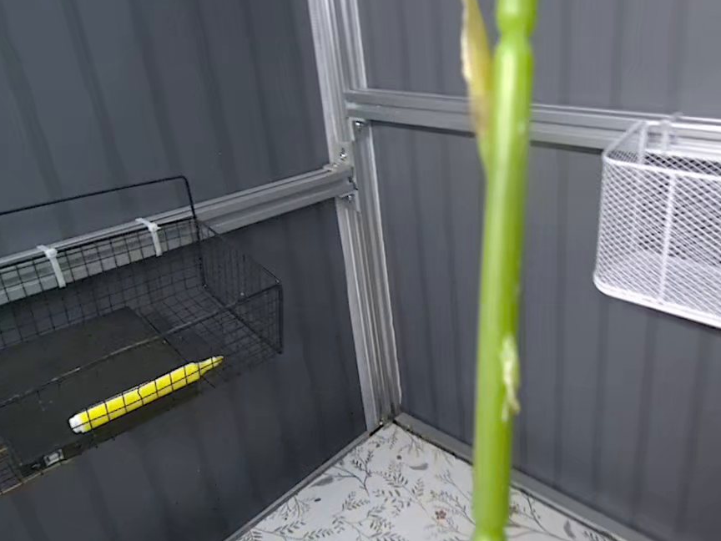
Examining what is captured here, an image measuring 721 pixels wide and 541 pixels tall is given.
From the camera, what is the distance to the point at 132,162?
64.1cm

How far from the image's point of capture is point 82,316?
63.3 cm

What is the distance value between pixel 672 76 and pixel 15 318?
2.077 feet

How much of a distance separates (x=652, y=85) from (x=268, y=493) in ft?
2.343

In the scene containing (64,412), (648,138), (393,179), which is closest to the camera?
(648,138)

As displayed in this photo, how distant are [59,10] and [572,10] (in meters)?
0.466

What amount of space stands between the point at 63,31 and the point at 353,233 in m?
0.392

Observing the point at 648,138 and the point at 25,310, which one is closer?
the point at 648,138

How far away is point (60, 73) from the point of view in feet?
1.934

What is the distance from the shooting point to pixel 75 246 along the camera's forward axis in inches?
24.04

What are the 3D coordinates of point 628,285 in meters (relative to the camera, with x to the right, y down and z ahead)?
(0.216, 0.011, 0.416)

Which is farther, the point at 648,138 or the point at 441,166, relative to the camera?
the point at 441,166

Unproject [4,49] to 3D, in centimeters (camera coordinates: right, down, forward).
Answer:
(-28.9, -17.5, 56.2)

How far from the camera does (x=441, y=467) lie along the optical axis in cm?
79.1

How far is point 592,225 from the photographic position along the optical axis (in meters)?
0.566

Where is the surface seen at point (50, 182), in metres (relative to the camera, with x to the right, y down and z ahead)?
(-0.274, -0.075, 0.601)

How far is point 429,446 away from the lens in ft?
2.734

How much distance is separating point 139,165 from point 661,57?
0.526m

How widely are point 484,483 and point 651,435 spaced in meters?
0.628

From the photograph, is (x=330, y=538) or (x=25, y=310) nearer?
(x=25, y=310)

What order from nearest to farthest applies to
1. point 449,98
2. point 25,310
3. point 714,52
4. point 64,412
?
point 714,52 < point 64,412 < point 25,310 < point 449,98

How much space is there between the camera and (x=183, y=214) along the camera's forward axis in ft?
2.213

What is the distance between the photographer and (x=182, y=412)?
0.742 metres
